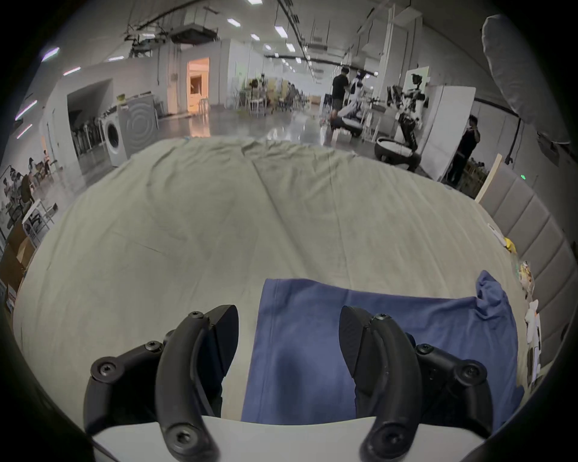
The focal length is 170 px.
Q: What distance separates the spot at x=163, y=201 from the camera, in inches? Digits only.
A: 12
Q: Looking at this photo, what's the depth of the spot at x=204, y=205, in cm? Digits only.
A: 30
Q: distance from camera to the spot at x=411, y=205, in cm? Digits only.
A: 40
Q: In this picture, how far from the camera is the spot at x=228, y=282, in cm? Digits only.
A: 20
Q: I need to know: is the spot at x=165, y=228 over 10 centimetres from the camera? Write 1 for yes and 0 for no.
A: 1
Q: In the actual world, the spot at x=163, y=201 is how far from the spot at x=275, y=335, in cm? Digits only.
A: 34
